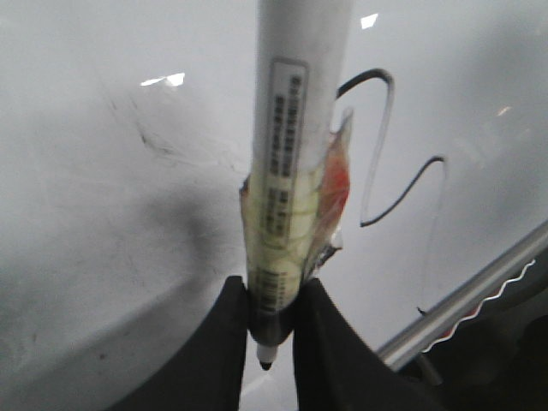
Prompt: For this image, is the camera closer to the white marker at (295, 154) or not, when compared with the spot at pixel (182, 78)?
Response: Yes

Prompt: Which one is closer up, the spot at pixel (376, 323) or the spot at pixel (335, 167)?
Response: The spot at pixel (335, 167)

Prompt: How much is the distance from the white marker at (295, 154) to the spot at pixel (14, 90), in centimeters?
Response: 8.4 centimeters

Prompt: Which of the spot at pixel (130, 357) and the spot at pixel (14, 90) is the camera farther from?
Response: The spot at pixel (130, 357)

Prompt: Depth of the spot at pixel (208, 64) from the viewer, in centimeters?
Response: 13.6 centimeters

